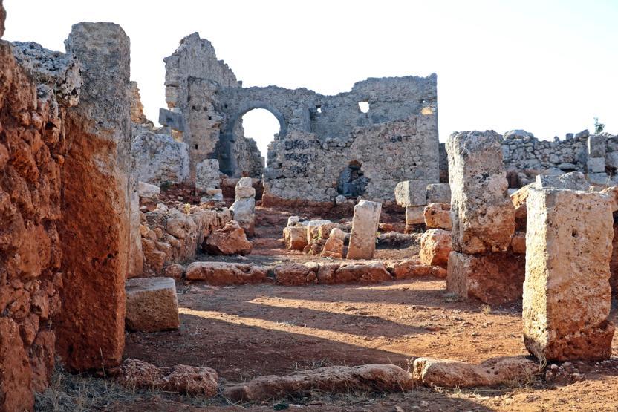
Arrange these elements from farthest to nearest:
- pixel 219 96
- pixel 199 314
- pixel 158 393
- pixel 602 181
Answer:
pixel 219 96 → pixel 602 181 → pixel 199 314 → pixel 158 393

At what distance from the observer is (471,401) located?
3475 millimetres

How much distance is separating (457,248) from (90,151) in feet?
16.1

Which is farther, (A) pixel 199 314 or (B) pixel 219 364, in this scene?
(A) pixel 199 314

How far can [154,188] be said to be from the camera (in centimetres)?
1195

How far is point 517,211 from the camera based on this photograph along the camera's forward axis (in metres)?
6.86

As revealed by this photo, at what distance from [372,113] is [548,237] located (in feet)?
69.4

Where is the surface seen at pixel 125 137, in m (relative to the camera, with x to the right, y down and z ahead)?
(-1.47, -0.55, 4.45)

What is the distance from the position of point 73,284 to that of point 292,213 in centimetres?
1466

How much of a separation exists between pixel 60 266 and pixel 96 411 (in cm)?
98

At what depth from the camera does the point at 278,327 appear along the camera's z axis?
5.74 meters

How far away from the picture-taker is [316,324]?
5.97 metres

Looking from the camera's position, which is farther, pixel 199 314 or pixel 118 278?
pixel 199 314

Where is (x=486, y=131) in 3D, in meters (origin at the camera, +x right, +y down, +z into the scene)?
(2.17, -0.91, 6.79)

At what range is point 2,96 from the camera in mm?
2549

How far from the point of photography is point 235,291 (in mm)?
8133

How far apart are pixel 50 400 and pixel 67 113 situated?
5.76ft

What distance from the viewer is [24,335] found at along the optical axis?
9.39 feet

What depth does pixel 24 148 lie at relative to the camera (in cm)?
279

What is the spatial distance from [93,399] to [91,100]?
1.87 metres

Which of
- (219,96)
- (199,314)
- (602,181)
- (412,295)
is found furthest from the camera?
(219,96)

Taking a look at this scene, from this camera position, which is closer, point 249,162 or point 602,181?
point 602,181

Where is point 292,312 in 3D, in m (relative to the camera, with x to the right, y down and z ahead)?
(-0.20, 1.26, 6.59)
